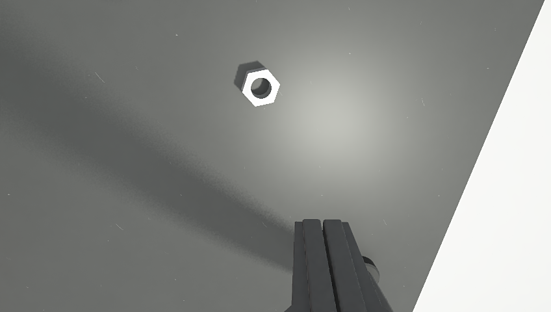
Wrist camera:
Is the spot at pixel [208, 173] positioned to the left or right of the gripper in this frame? left
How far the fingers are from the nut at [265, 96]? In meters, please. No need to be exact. 0.26 meters
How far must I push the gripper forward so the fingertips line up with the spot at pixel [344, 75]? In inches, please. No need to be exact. 11 inches
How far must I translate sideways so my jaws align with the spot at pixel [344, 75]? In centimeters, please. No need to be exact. right 6 centimeters
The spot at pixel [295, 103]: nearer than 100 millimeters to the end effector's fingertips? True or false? false
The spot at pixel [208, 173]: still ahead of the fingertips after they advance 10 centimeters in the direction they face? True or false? true
